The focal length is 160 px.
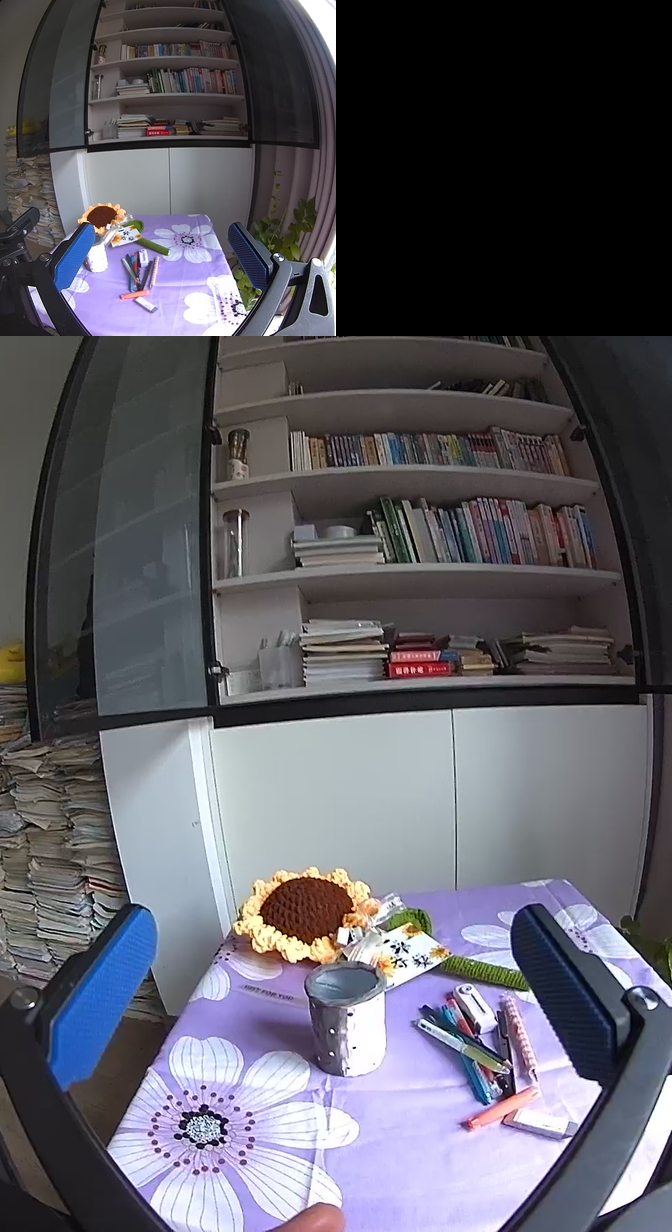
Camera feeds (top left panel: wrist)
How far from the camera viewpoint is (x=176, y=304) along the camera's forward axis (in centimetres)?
25.6

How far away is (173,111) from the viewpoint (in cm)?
115.9

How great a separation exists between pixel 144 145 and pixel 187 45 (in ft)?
2.767

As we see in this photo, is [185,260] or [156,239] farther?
[156,239]

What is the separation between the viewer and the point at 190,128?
1.039 metres

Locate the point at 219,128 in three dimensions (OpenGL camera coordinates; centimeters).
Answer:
(34.0, 26.5, -99.2)

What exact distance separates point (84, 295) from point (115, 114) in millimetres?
962

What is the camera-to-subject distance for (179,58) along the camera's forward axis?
85.8 centimetres

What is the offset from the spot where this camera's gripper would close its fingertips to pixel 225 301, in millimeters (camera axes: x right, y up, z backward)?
(139, -252, -120)

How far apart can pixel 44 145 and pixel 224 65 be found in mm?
1171

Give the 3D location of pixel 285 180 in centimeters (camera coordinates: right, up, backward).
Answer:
(61.1, -5.2, -66.0)

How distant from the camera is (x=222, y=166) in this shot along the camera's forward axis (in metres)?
0.904

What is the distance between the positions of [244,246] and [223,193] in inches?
35.69

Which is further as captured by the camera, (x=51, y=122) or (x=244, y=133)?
(x=244, y=133)

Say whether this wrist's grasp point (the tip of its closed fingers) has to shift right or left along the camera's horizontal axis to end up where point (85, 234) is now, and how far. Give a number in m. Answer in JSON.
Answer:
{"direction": "left", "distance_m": 0.052}

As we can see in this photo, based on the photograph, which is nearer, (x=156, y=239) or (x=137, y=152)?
(x=156, y=239)

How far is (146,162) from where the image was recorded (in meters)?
0.898

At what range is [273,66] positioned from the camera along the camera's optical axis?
551mm

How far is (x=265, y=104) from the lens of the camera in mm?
710

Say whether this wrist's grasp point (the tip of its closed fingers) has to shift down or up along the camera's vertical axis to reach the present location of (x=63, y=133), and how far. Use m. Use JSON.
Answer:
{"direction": "up", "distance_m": 0.227}

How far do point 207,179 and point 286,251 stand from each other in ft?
1.958

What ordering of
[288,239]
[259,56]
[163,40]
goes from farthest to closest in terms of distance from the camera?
[163,40]
[259,56]
[288,239]

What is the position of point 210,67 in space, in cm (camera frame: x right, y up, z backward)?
(30.3, 71.9, -94.5)

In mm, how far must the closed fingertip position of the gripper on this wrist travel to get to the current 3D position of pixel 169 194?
811

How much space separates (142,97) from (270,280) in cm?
98.6

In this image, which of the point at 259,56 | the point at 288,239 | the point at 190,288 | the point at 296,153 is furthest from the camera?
the point at 259,56

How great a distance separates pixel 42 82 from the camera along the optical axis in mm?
469
